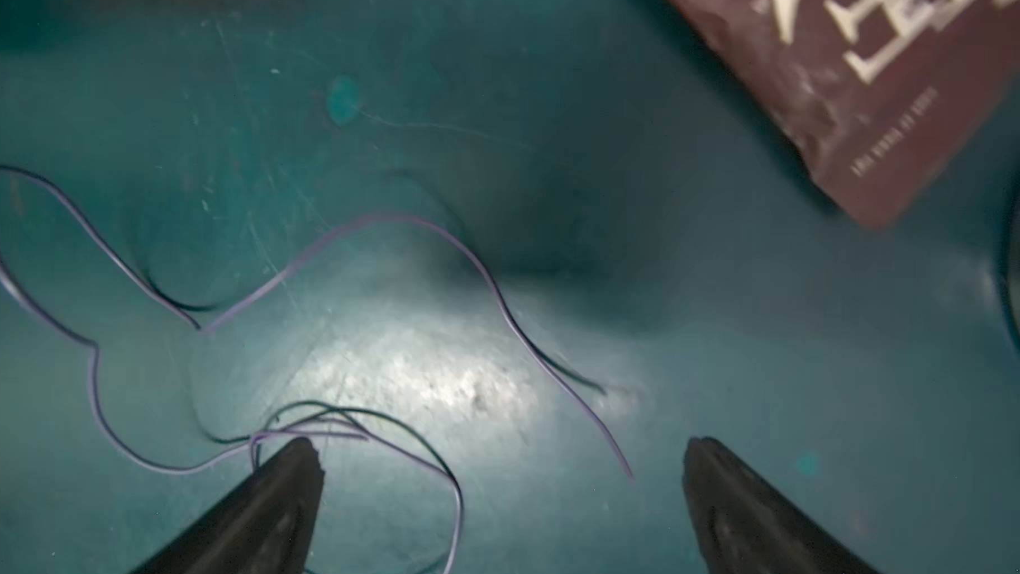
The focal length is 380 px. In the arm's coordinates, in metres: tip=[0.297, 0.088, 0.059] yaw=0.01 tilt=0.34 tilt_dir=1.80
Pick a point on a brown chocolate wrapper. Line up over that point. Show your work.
Brown chocolate wrapper: at (861, 19)
Where the gripper would land: (509, 371)
Error right in the picture ≈ 0.098 m
Error up in the picture ≈ 0.108 m
Picture right, in the arm's axes = (cos(yaw), sin(yaw)) = (cos(0.01), sin(0.01)) = (1.000, 0.010)
Picture up, in the arm's axes = (-sin(yaw), cos(yaw)) = (-0.010, 1.000)
Move = error right · picture right + error up · picture up = 0.098 · (1.000, 0.010) + 0.108 · (-0.010, 1.000) = (0.097, 0.109) m
Target = tip + move = (0.297, 0.088) + (0.097, 0.109) = (0.394, 0.197) m
Length of the move = √(0.097² + 0.109²) = 0.146 m
Lined up before the move (within 0.02 m)? 0.146 ≥ 0.02, so no
